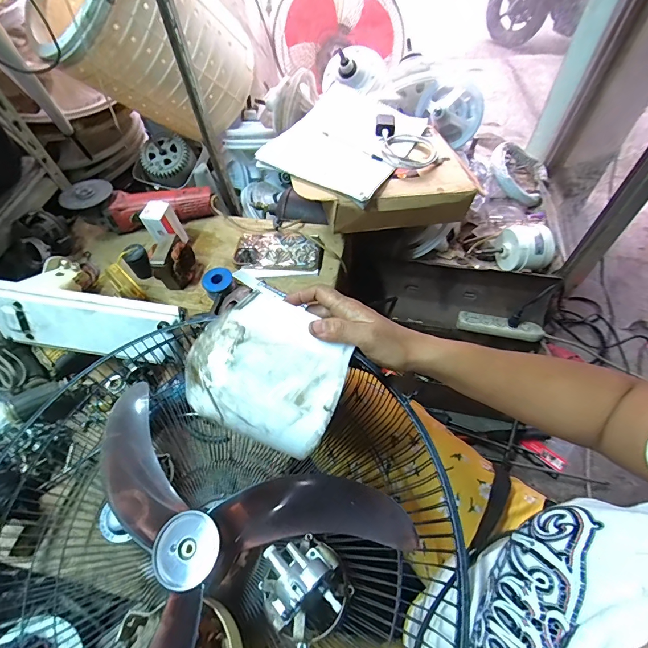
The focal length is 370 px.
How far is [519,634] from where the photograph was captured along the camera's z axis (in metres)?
0.230

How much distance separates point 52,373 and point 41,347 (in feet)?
0.147

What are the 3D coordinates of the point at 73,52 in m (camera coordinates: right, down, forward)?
(-0.409, -0.444, 0.609)

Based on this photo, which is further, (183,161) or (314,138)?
(183,161)

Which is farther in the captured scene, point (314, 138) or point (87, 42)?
point (314, 138)

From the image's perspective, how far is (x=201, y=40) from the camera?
71.5 cm

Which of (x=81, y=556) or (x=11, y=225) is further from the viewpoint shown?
(x=11, y=225)

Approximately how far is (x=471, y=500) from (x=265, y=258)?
51.1 centimetres

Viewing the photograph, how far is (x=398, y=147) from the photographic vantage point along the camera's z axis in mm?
733

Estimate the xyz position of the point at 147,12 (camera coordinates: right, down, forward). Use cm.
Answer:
(-29.4, -51.7, 62.0)

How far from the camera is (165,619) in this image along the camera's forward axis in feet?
1.212

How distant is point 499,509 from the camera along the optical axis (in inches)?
17.96

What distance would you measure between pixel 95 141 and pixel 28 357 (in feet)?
1.863

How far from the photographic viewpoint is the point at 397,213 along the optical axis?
67.0 cm

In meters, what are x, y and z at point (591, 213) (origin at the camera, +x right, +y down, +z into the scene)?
(0.644, -0.267, 0.898)

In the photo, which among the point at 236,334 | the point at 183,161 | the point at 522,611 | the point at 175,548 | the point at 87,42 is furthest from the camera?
the point at 183,161

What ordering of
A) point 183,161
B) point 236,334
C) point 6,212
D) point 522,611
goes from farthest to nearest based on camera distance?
point 183,161
point 6,212
point 236,334
point 522,611

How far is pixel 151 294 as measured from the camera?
70.0 cm

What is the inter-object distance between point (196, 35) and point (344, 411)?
0.747m

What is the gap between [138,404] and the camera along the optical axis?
480mm

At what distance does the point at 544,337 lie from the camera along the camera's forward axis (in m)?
0.807

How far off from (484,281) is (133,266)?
728 millimetres

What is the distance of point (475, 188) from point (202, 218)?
1.793 ft
